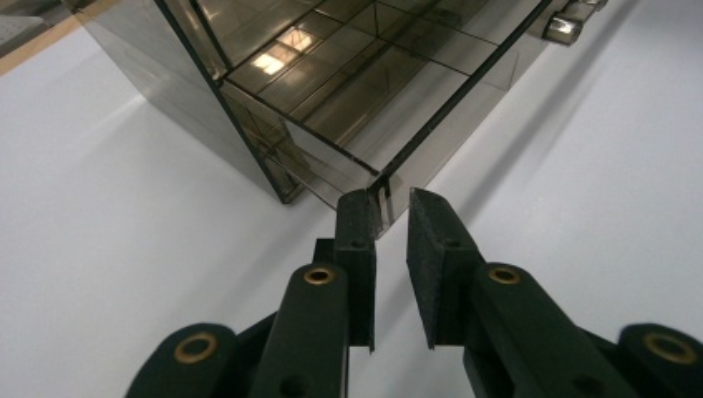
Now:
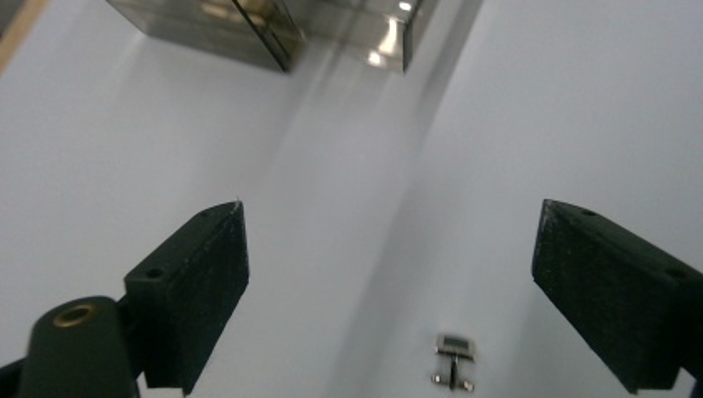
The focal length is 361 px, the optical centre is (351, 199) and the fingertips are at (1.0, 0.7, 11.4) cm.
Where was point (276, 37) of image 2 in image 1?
[280, 165]
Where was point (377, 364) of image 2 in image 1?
out of view
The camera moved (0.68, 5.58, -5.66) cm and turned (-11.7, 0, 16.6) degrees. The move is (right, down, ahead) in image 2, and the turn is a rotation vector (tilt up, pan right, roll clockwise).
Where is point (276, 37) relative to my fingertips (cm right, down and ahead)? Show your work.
Same point in image 1: (280, 165)
Lens distortion: small
Without the rotation = (280, 165) rotated by (11.7, 0, -16.6) degrees = (260, 112)
Shift in y = 112 - 37 = 75 px
Pixels from centre = 112 - 199 = -87 px
Depth = (focal length * move down - pixels from centre * move ahead) / shift = (361 * 5.58 - (-87) * (-5.66)) / 75 = (2014.38 - 492.42) / 75 = 1521.96 / 75 = 20.3 cm
Right of the camera = (x - centre x) * depth / focal length = (276 - 351) * 20.3 / 361 = -4.2 cm
Down from the camera = (y - centre y) * depth / focal length = (37 - 199) * 20.3 / 361 = -9.1 cm
Offset = (right, down, depth) - fingertips = (-4.2, -9.1, 20.3) - (1.0, 0.7, 11.4) = (-5.2, -9.8, 8.9) cm
Would closing now pinch that exact spot? no
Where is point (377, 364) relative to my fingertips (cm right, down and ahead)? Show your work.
Same point in image 1: out of view, so can't triangulate
Estimated depth ≈ 16.6 cm
Right of the camera = (x - centre x) * depth / focal length = (377 - 351) * 16.6 / 361 = 1.2 cm
Down from the camera = (y - centre y) * depth / focal length = (364 - 199) * 16.6 / 361 = 7.6 cm
Offset = (right, down, depth) - fingertips = (1.2, 7.6, 16.6) - (1.0, 0.7, 11.4) = (0.2, 6.9, 5.2) cm
Would closing now pinch that exact spot? no
